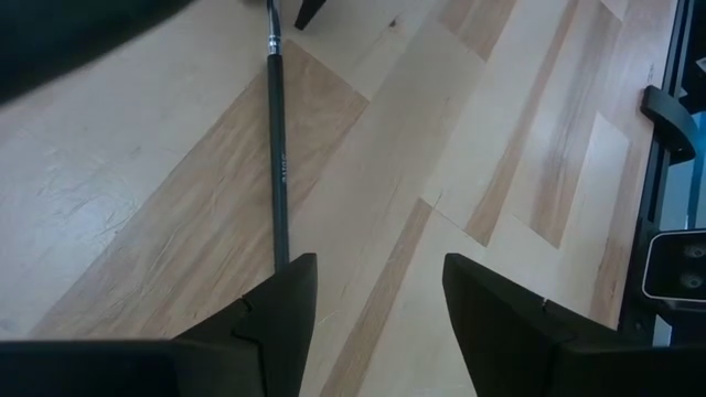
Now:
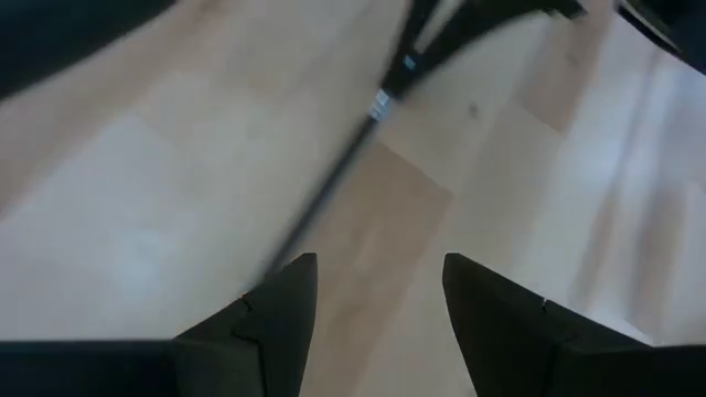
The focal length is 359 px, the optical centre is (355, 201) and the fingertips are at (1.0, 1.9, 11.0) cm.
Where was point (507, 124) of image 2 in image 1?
[427, 40]
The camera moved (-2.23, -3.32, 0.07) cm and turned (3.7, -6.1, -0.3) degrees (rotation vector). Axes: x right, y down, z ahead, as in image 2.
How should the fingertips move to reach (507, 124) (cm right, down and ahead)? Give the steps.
Match in image 1: (427, 40)
Lens distortion: small
Corrected for the turn = (427, 40) rotated by (-3.7, 6.1, 0.3) degrees = (466, 64)
Shift in y = 64 − 124 = -60 px
Pixels from centre = 64 − 201 = -137 px
Depth = (focal length × move down − pixels from centre × move ahead) ÷ shift = (359 × (-3.32) − (-137) × 0.07) ÷ (-60) = (-1191.88 − (-9.59)) ÷ (-60) = -1182.29 ÷ (-60) = 19.7 cm
Right of the camera = (x − centre x) × depth ÷ focal length = (507 − 355) × 19.7 ÷ 359 = 8.3 cm
Down from the camera = (y − centre y) × depth ÷ focal length = (124 − 201) × 19.7 ÷ 359 = -4.2 cm
Offset = (right, down, depth) − fingertips = (8.3, -4.2, 19.7) − (1.0, 1.9, 11.0) = (7.3, -6.1, 8.7) cm
Is that point where the fingertips would close? no
